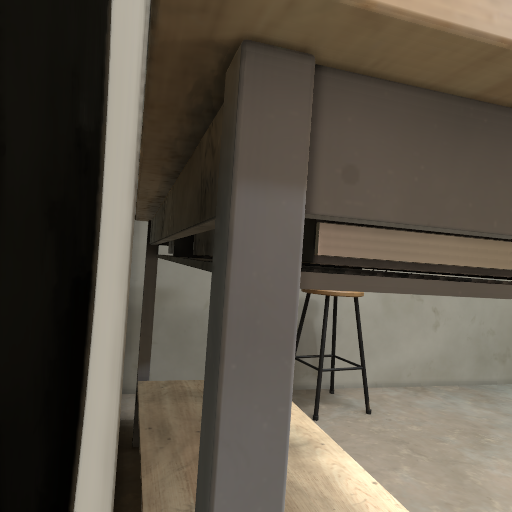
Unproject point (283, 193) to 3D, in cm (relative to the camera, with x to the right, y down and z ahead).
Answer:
(1.5, -3.5, 22.8)

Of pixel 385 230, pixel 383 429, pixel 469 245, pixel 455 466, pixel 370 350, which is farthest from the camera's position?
pixel 370 350

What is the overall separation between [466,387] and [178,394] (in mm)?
2064

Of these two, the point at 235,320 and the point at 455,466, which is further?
the point at 455,466

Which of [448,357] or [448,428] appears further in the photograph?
[448,357]

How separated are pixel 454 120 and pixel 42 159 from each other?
407mm

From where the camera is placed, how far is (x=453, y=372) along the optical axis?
2.65 m

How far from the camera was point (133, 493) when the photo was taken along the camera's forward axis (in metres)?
1.23

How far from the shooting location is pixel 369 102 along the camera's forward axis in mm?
255

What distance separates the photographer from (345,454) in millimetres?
1042

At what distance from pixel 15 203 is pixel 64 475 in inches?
28.08

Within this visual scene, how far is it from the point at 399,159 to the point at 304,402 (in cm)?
205.4

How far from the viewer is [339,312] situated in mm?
2413

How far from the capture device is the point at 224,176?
0.792ft

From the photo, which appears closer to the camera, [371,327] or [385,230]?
[385,230]

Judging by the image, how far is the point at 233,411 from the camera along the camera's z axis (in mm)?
221

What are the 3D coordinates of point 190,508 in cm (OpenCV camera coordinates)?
(-12.4, 47.6, 77.5)

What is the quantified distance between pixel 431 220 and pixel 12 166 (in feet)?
1.09

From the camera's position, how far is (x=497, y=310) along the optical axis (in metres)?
2.75

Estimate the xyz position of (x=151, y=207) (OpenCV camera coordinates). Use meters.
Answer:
(-0.278, -0.129, 1.093)

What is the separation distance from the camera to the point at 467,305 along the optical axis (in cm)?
268.0

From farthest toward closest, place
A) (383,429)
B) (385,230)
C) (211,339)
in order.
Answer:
(383,429) → (385,230) → (211,339)

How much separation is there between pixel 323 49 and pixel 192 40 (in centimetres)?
7.3
